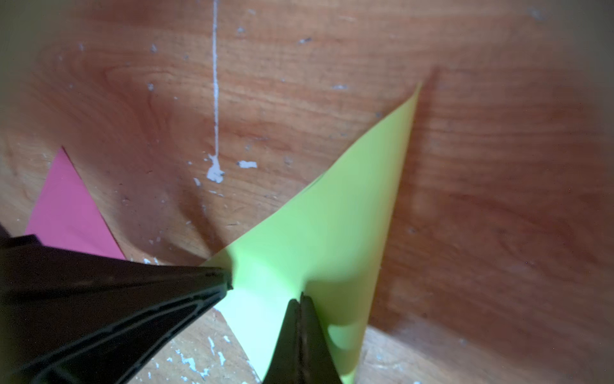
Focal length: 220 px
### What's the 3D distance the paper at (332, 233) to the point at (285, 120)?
50 mm.

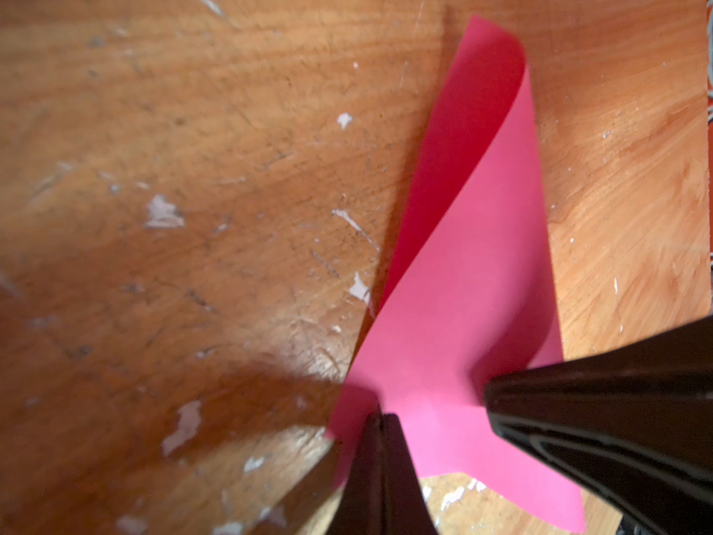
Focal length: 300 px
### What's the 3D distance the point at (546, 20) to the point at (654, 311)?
254 mm.

